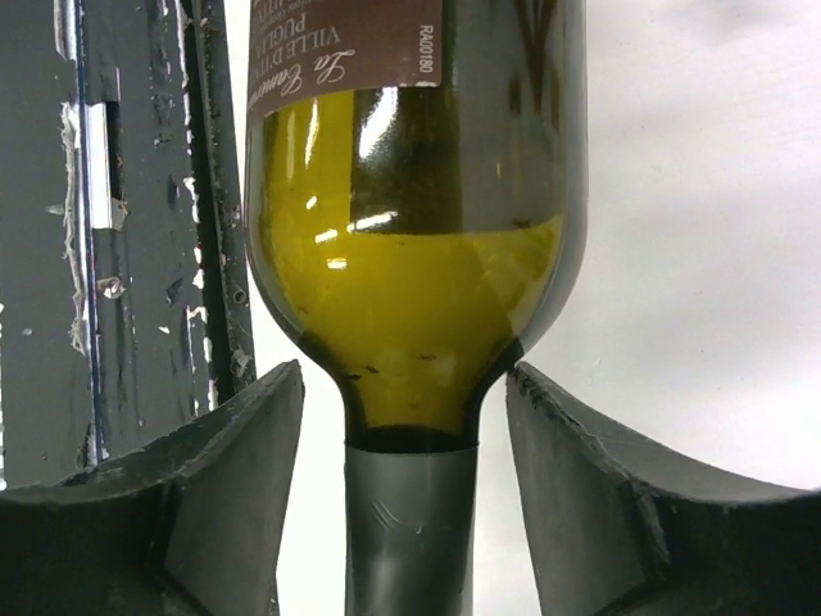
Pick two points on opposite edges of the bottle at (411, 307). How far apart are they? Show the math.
Actual size ≈ 5.8 cm
Edges: (268, 307), (559, 307)
Apparent size = 559 - 268 = 291 px
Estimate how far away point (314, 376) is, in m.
0.247
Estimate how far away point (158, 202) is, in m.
0.274
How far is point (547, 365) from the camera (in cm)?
22.7
